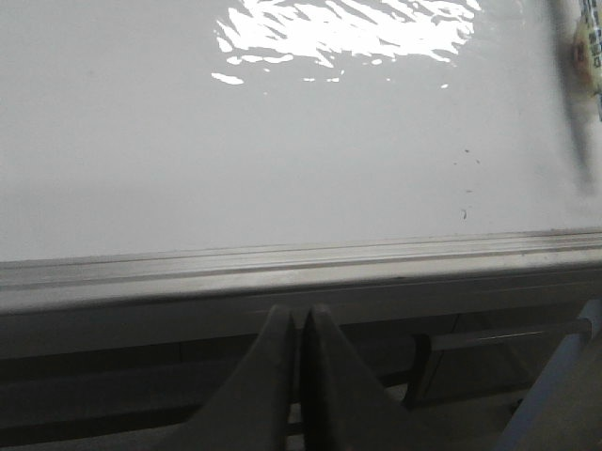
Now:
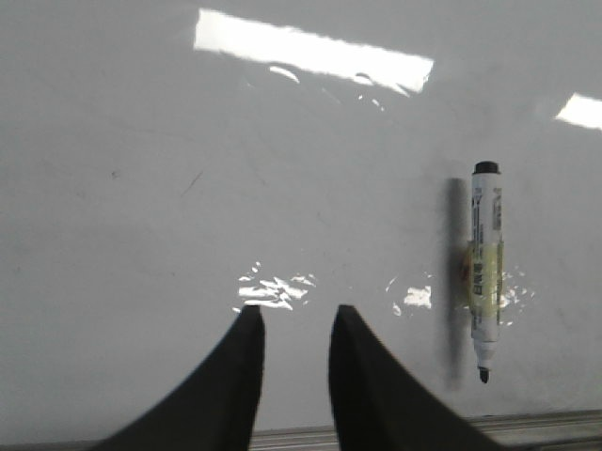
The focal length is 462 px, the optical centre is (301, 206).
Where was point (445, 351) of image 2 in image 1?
[570, 152]
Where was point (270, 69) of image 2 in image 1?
out of view
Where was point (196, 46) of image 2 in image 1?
out of view
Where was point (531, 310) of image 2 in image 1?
out of view
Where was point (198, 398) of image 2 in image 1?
on the gripper
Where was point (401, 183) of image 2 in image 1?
out of view
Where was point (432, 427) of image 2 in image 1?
on the gripper
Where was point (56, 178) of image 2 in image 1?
out of view
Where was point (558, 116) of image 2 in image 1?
out of view
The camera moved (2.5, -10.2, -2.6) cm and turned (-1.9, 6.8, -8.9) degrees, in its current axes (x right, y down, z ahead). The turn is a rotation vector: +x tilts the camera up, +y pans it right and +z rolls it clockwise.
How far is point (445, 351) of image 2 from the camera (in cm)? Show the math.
In image 1: (570, 152)
Lens distortion: small
With the camera's turn undone = (570, 152) rotated by (1.9, -6.8, 8.9) degrees = (508, 176)
Shift in y = 176 − 351 = -175 px
Pixels from centre = 176 − 206 = -30 px
Depth = (focal length × move down − pixels from centre × move ahead) ÷ shift = (462 × (-10.2) − (-30) × (-2.6)) ÷ (-175) = (-4712.4 − 78) ÷ (-175) = -4790.4 ÷ (-175) = 27.4 cm
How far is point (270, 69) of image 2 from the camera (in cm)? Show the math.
In image 1: out of view, so can't triangulate
Depth by eye ≈ 23.9 cm
